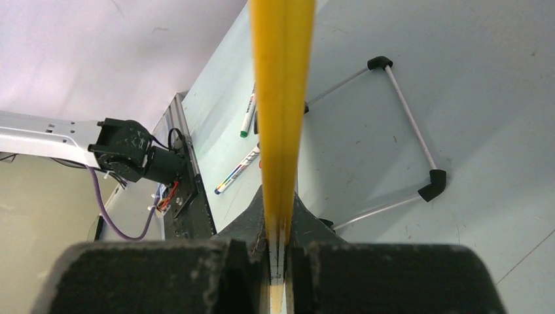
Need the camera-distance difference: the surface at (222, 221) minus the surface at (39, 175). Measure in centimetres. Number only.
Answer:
-41.1
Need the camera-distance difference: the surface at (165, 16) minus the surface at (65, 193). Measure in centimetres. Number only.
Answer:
-20.8
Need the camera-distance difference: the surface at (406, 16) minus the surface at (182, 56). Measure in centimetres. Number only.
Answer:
-43.2
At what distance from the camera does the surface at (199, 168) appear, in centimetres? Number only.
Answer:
50.2
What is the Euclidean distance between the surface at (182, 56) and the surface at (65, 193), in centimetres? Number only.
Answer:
57.2
